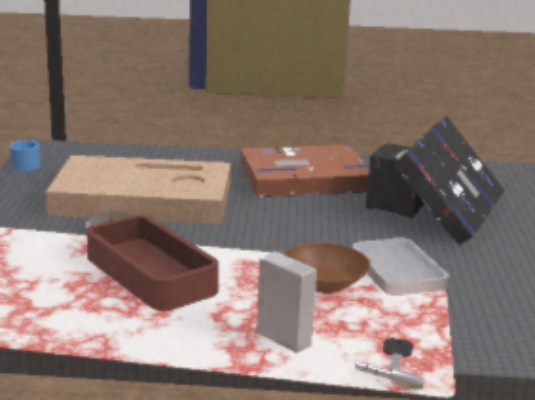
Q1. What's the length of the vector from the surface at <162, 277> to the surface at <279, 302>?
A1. 4.4 in

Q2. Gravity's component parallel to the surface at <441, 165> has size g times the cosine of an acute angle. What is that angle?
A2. 45 degrees

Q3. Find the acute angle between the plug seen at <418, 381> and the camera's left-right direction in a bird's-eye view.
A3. 25 degrees

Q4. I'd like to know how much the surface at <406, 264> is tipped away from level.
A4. 1 degree

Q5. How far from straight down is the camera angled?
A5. 68 degrees

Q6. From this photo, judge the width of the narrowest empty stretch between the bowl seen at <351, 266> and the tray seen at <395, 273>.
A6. 0.4 in

